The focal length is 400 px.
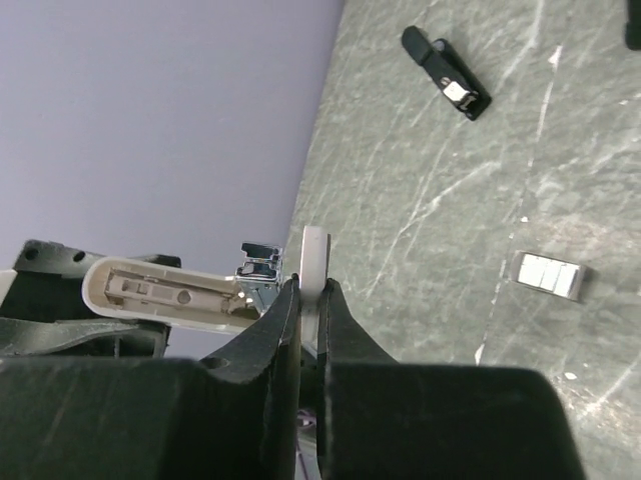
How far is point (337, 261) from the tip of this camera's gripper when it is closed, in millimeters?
496

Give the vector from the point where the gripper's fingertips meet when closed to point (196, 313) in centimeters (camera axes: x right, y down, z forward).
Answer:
(-6.5, 2.2, 6.2)

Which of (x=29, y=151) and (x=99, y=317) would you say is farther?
(x=29, y=151)

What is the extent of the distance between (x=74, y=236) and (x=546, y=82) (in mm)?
725

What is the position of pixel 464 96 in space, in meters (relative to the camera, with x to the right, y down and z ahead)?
(0.149, -0.155, 0.428)

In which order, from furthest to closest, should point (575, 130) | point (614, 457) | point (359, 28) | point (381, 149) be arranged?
point (359, 28) > point (381, 149) > point (575, 130) > point (614, 457)

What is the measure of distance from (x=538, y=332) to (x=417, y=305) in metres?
0.151

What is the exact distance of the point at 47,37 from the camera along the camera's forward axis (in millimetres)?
618

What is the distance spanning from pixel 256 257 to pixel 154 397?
123 millimetres

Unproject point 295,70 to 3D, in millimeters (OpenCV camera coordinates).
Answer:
(-66, -350, 821)

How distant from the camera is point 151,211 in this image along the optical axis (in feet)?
2.379

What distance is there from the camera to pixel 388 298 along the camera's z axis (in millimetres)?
520

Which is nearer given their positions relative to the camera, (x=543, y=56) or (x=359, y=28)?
(x=543, y=56)

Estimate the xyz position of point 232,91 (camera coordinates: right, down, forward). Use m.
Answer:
(-0.184, -0.285, 0.765)

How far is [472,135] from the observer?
1.475 ft

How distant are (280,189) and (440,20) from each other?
440 mm

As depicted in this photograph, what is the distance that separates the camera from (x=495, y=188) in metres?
0.410

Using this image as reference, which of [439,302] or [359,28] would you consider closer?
[439,302]

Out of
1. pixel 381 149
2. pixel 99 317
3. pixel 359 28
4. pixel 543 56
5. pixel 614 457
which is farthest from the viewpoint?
pixel 359 28

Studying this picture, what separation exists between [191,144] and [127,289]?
0.597 metres

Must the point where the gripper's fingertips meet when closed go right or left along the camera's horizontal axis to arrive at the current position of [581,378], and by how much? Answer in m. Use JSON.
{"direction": "right", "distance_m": 0.205}

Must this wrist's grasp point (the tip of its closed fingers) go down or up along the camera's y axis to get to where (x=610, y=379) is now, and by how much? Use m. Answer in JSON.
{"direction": "down", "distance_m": 0.087}

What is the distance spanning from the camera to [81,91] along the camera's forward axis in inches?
25.52

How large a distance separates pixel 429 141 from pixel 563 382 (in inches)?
12.43

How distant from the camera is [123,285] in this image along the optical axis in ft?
0.664

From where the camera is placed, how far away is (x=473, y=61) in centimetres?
47.0

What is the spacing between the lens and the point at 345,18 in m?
0.790
